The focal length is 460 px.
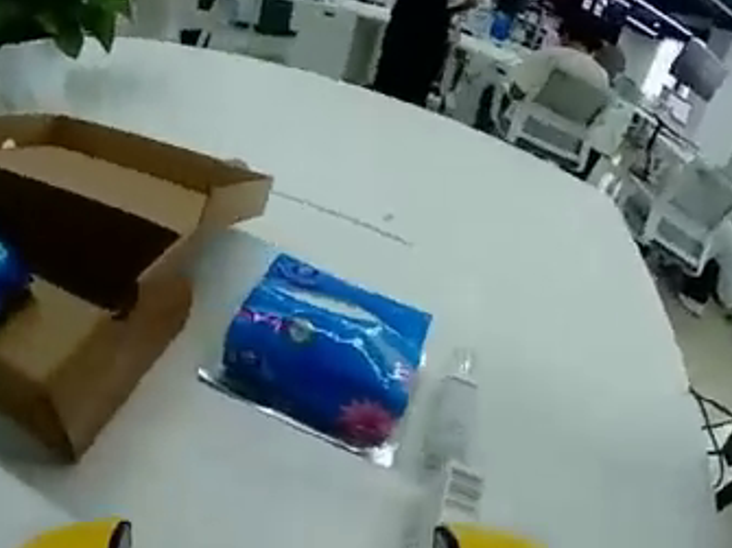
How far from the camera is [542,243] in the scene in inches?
26.10

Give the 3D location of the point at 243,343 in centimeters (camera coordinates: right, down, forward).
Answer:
(-8.1, 4.7, 29.8)

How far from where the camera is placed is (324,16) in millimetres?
2864

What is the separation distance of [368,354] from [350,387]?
24 mm

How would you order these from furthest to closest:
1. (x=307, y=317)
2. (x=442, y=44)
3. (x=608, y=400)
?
(x=442, y=44) > (x=608, y=400) > (x=307, y=317)

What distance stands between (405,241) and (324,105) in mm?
451

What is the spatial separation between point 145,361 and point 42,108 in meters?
0.630

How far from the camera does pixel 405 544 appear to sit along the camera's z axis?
0.865 feet

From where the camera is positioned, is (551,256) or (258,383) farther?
(551,256)

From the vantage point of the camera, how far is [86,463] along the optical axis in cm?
23.4

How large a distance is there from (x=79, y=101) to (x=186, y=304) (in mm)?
592

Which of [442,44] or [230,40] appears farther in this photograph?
[230,40]

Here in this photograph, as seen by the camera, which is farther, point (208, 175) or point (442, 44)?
point (442, 44)

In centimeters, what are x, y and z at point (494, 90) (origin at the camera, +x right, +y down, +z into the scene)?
(86.7, -117.4, 273.2)

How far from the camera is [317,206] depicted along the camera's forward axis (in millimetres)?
549

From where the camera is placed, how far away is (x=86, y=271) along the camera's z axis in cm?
33.6

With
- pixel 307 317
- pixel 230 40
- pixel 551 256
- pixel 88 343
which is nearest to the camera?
pixel 88 343

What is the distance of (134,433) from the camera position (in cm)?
26.4

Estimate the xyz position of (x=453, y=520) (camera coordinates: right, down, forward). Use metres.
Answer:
(0.053, 0.131, 0.222)

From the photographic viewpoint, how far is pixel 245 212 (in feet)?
1.277

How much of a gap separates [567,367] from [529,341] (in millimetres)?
51

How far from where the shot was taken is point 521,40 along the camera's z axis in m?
4.796

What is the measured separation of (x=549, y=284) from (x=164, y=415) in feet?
1.599
